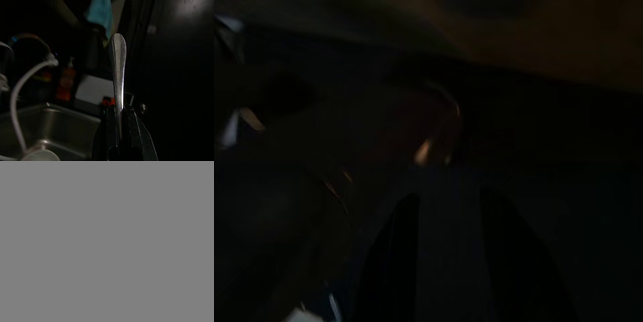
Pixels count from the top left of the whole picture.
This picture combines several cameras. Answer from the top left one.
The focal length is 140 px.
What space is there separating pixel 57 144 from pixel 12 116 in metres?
0.36

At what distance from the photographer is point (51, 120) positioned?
0.68 metres

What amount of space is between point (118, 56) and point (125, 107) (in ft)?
0.14

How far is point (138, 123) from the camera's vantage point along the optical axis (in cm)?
8.2

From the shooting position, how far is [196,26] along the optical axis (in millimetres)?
888

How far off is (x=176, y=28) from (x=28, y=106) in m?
0.97

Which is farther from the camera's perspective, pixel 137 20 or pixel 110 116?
pixel 137 20

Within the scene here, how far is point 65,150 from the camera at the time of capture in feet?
2.20

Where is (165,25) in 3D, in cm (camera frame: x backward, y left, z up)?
(-89.8, -37.9, 34.9)

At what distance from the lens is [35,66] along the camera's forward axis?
19.80 inches

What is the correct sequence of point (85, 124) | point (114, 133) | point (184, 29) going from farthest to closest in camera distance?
1. point (184, 29)
2. point (85, 124)
3. point (114, 133)

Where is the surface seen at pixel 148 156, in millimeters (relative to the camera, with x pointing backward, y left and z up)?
(-63, -19, -36)

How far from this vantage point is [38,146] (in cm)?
62.8

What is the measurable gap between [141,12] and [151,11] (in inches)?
2.39

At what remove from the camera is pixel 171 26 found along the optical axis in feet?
2.95

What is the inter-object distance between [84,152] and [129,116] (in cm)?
69.9

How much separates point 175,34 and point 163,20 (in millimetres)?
123

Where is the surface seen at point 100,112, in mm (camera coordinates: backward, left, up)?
(-788, 42, -198)

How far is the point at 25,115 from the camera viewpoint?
1.818 feet

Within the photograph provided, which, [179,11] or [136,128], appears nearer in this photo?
[136,128]

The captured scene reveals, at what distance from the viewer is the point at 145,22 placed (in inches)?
34.80

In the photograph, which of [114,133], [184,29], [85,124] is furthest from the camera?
[184,29]

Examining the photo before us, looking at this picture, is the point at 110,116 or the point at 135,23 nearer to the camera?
the point at 110,116
